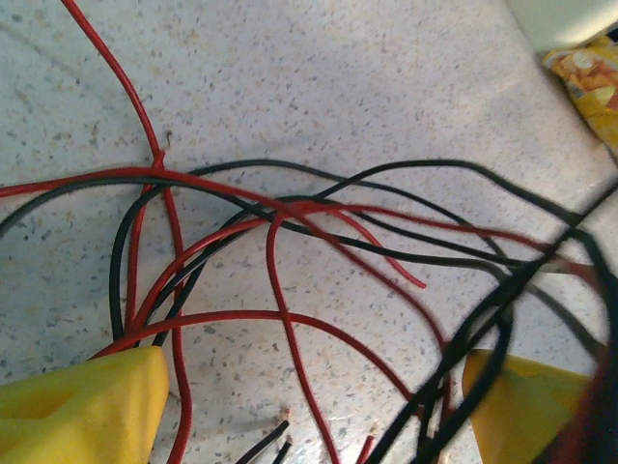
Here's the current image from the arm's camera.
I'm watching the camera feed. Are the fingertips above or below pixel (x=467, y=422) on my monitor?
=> above
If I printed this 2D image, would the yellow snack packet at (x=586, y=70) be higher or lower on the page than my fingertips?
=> higher
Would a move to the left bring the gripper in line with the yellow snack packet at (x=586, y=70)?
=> no
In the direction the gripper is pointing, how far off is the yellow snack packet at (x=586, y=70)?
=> approximately 34.2 cm
